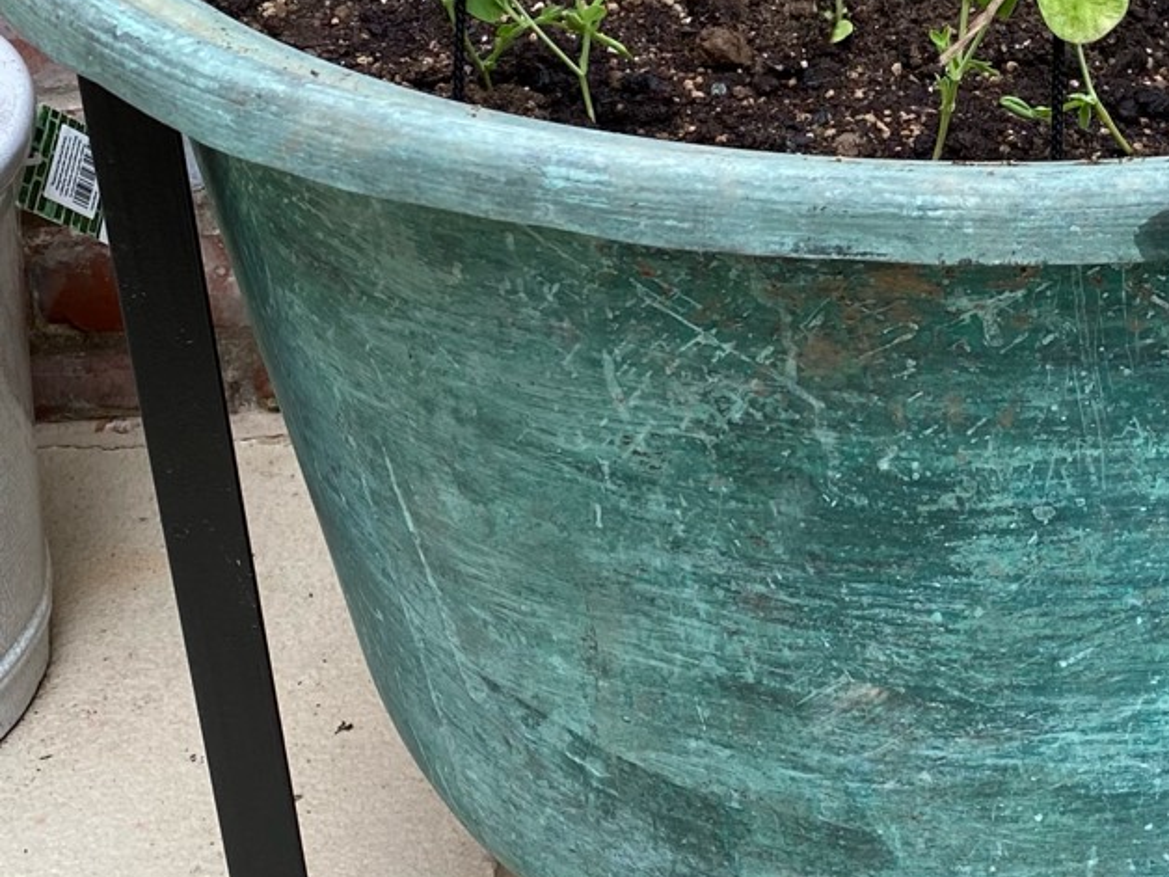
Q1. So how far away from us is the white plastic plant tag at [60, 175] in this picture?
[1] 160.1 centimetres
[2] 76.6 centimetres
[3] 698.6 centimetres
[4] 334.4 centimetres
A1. 1

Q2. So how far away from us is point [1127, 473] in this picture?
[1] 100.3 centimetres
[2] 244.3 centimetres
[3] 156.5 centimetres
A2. 1

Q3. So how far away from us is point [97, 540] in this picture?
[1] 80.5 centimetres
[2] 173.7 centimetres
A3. 2

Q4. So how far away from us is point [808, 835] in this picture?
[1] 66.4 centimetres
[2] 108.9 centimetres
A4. 2

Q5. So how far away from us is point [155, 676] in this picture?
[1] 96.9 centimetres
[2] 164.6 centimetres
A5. 2

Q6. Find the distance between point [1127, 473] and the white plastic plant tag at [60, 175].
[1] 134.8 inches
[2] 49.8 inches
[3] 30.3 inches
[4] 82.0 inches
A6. 3

